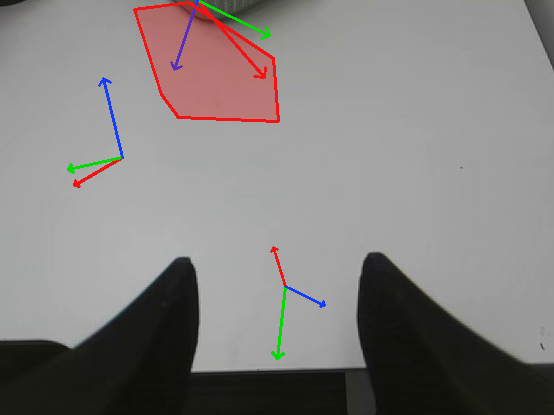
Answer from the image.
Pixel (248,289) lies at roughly 342 millimeters from the camera.
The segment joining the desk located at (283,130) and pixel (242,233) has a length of 108 millimeters.
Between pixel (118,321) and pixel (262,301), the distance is 255 millimeters.
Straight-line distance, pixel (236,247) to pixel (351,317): 102 millimeters.
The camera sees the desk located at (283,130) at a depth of 410 millimeters.
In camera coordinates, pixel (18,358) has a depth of 324 millimeters.
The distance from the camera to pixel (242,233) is 363 millimeters.
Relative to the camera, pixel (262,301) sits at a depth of 338 millimeters.
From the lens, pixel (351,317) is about 331 millimeters away.
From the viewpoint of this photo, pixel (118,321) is 88 millimeters away.
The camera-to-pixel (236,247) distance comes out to 358 millimeters.
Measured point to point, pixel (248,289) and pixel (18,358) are 166 millimeters apart.
